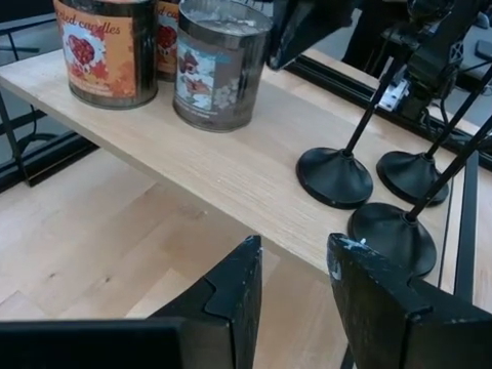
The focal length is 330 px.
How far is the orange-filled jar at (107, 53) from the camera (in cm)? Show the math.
Physical size ~ 6.8 cm
Endpoints: (64, 54), (154, 53)
Apparent size = sqrt((154 - 64)**2 + (54 - 53)**2) = 90 px
Depth = focal length * physical size / apparent size = 330 * 6.8 / 90 = 24.9 cm
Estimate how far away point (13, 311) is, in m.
0.29
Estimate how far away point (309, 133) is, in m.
0.33
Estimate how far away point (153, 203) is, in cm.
40.6
